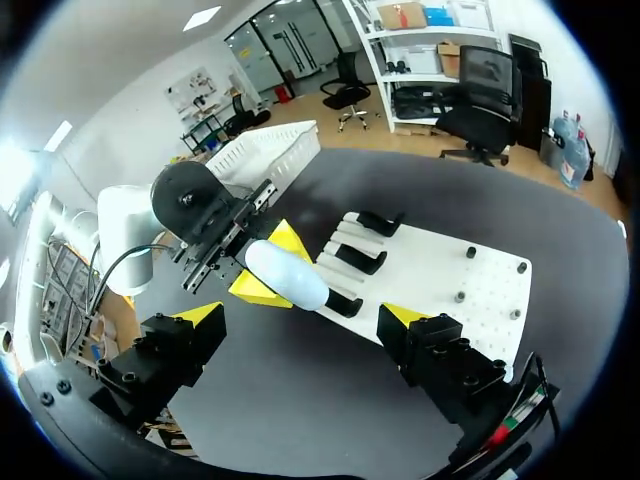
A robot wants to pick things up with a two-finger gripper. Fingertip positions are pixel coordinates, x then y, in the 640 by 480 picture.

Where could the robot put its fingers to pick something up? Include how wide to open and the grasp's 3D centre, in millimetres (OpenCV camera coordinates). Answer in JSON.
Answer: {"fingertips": [[354, 277], [369, 250]], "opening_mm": 42, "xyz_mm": [69, 39, 260]}

